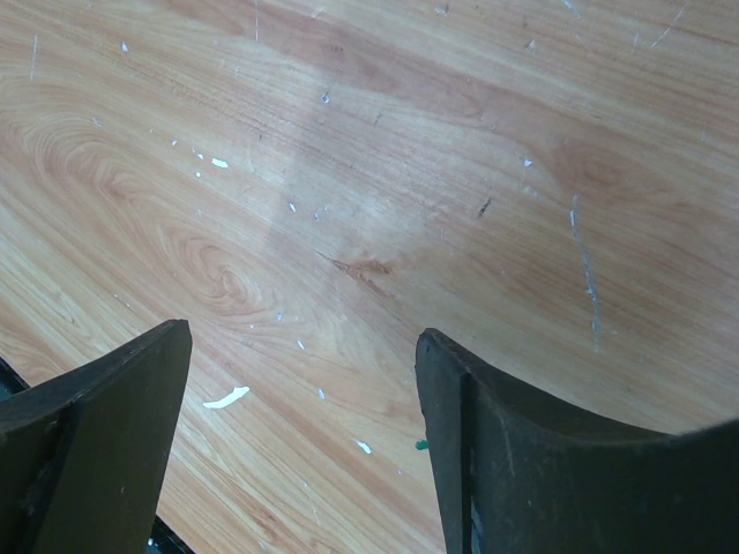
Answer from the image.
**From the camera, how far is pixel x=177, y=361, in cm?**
About 13.5 centimetres from the camera.

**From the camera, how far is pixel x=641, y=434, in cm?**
About 7.4 centimetres from the camera.

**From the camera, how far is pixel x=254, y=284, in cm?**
About 20.0 centimetres from the camera.

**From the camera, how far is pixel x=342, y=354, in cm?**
About 18.8 centimetres from the camera.

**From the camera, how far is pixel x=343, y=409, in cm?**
About 19.4 centimetres from the camera.

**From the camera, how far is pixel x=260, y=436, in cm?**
About 22.0 centimetres from the camera.

